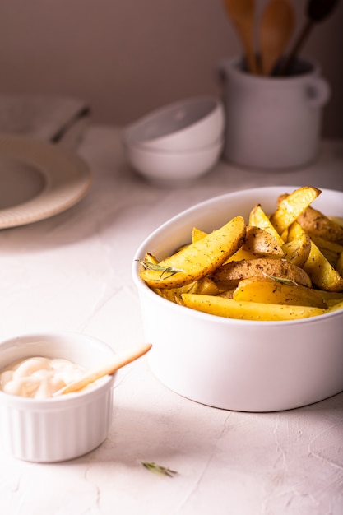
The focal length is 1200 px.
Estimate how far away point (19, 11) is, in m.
1.454
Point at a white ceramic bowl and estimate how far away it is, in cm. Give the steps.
Location: (179, 126)
Opposite edges: (123, 138), (224, 115)
Size in the image = sqrt((224 - 123)**2 + (138 - 115)**2) = 104 px
Physical size ~ 11.0 cm
Distance = focal length * physical size / size in the image = 1200 * 11.0 / 104 = 126.9 cm
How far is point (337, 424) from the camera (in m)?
0.834
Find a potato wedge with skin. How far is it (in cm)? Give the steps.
Location: (247, 308)
Opposite edges: (183, 300), (322, 313)
Size in the image = sqrt((322 - 183)**2 + (313 - 300)**2) = 140 px
Physical size ~ 9.3 cm
Distance = focal length * physical size / size in the image = 1200 * 9.3 / 140 = 79.7 cm
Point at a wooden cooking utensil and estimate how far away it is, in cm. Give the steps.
Location: (106, 368)
Opposite edges: (53, 396), (150, 344)
Size in the image = sqrt((150 - 53)**2 + (396 - 344)**2) = 110 px
Physical size ~ 7.2 cm
Distance = focal length * physical size / size in the image = 1200 * 7.2 / 110 = 78.5 cm
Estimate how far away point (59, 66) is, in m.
1.480
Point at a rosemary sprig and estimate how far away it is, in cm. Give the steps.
Location: (159, 268)
Opposite edges: (138, 262), (183, 271)
Size in the image = sqrt((183 - 138)**2 + (271 - 262)**2) = 46 px
Physical size ~ 3.2 cm
Distance = focal length * physical size / size in the image = 1200 * 3.2 / 46 = 83.5 cm
